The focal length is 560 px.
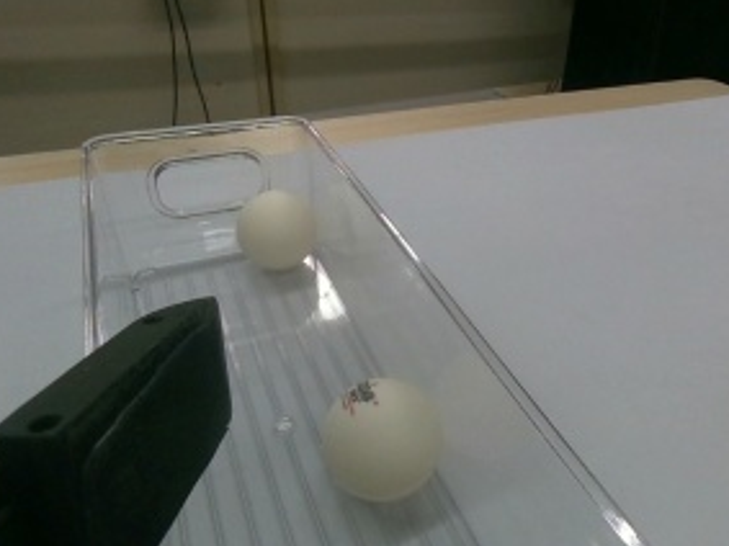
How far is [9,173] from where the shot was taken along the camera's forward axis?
442mm

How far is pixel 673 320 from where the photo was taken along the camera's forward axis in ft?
0.89

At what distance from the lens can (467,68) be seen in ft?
5.47

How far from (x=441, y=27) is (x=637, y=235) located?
1.41 meters

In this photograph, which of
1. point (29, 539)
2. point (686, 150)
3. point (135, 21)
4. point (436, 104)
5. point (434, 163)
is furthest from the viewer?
point (436, 104)

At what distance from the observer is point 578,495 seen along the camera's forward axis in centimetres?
12.5

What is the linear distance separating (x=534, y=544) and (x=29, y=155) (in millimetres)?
462

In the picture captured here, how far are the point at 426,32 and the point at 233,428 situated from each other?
154.7 cm

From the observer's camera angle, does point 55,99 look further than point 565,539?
Yes

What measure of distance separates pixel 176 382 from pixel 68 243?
28.9 centimetres

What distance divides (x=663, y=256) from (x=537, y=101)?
30.7cm

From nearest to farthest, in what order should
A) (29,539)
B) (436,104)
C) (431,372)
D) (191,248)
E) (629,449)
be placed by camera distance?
(29,539), (629,449), (431,372), (191,248), (436,104)

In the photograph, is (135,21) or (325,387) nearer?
(325,387)

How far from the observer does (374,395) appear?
7.05 inches

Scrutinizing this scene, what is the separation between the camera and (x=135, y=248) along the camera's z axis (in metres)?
0.30

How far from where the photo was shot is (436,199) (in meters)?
0.37

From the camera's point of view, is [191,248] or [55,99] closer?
[191,248]

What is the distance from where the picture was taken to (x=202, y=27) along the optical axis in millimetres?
1384

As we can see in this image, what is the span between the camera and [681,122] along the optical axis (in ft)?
1.58

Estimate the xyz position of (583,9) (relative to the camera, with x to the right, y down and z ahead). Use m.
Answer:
(0.534, -0.644, 1.315)

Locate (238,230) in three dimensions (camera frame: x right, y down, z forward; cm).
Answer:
(-6.1, -2.1, 28.8)

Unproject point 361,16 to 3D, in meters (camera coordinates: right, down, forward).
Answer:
(-0.002, -0.673, 1.488)

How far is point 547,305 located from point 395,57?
4.712 feet
